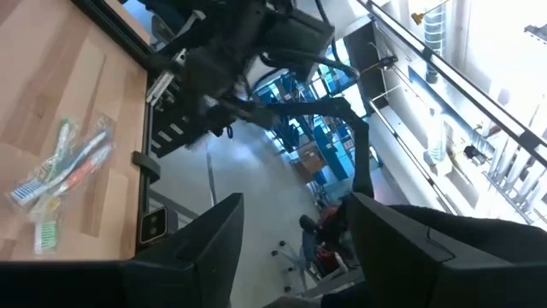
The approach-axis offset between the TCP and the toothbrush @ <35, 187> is 17 centimetres.
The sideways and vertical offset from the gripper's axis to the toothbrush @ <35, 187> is 27 centimetres to the left and 8 centimetres down.
